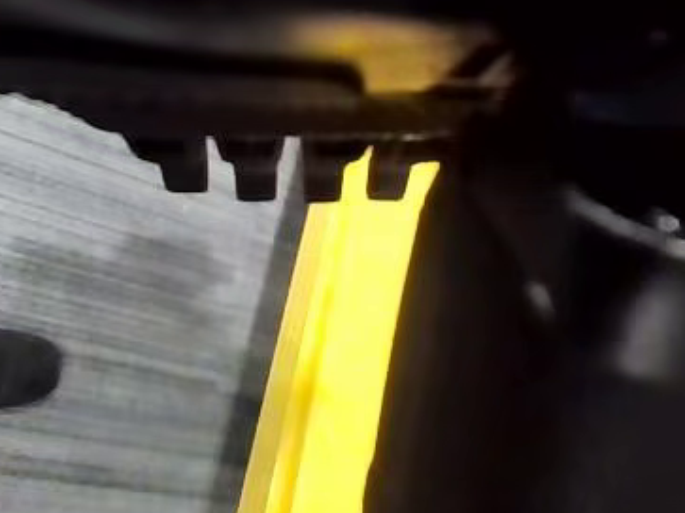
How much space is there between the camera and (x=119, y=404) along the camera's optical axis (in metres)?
0.57

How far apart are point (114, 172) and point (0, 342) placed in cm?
19.8

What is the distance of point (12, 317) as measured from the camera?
517 millimetres

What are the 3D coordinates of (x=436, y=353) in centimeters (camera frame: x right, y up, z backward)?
(1.1, -1.1, -6.5)

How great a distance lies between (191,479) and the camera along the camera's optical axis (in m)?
0.59

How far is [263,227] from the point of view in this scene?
0.65m

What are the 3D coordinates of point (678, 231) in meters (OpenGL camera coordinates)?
(0.026, 0.002, -0.046)

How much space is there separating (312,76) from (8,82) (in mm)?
34

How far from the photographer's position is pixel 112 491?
0.56 m

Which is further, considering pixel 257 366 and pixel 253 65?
pixel 257 366

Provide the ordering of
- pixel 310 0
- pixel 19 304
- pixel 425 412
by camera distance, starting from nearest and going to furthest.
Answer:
1. pixel 310 0
2. pixel 425 412
3. pixel 19 304

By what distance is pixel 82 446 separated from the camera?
0.55 meters

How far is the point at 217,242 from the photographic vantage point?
63.0cm

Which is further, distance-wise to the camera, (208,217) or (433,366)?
(208,217)

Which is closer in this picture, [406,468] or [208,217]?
[406,468]

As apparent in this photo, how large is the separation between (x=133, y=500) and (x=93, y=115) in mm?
588

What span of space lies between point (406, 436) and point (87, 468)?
571 millimetres

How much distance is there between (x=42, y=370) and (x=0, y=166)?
0.21 meters

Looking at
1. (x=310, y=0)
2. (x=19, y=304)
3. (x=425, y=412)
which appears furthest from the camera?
(x=19, y=304)

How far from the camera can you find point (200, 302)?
615 mm

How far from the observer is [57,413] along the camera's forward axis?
533mm

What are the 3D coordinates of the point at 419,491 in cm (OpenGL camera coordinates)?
(0.9, -2.8, -6.9)

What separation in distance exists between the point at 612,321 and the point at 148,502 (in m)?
0.62
